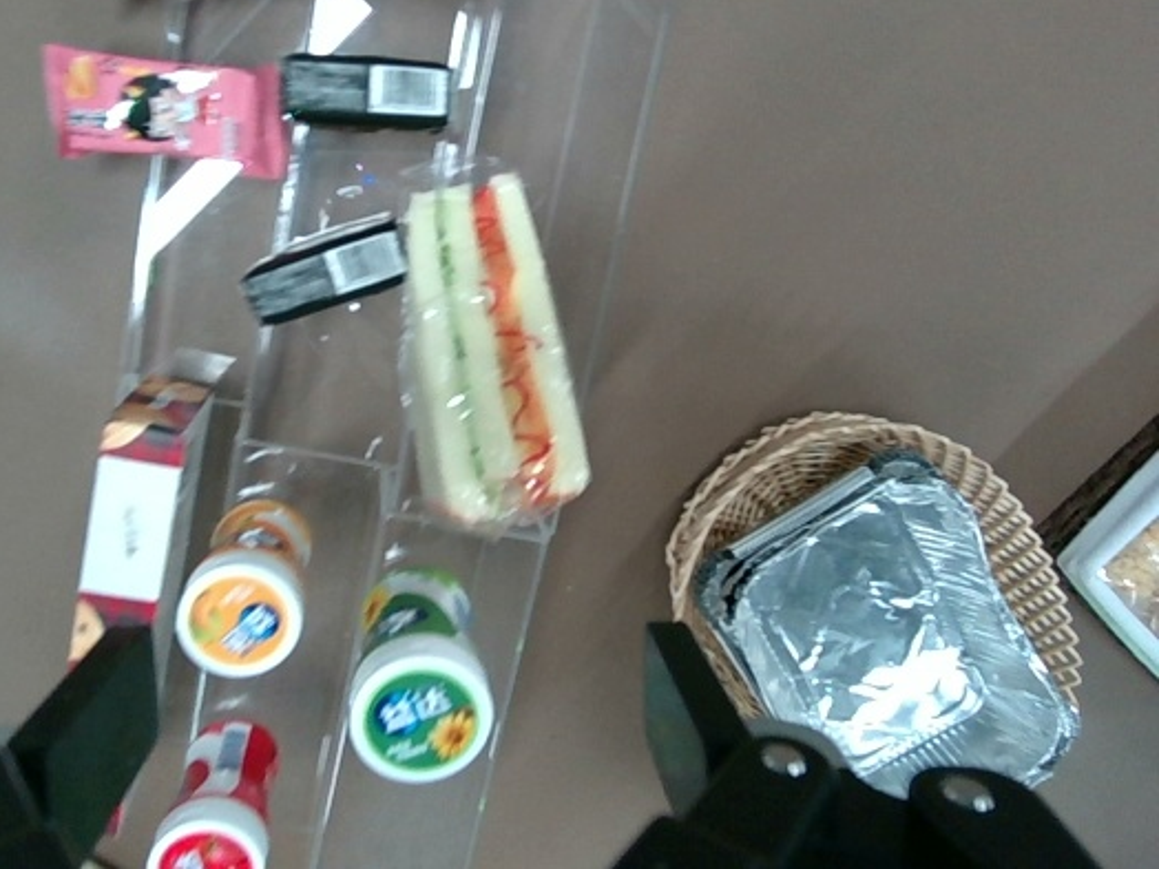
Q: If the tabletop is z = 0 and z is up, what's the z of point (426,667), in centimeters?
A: 23.1
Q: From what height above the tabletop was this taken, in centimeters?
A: 52.3
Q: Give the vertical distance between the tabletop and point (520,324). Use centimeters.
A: 20.9
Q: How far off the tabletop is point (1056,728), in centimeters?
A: 9.0
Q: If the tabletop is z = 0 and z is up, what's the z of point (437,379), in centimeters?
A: 22.1
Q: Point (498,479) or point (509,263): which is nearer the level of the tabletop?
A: point (509,263)
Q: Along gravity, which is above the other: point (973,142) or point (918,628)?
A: point (918,628)
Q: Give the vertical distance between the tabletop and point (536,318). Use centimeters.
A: 20.8
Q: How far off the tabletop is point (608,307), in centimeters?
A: 0.0
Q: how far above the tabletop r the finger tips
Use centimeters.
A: 38.0
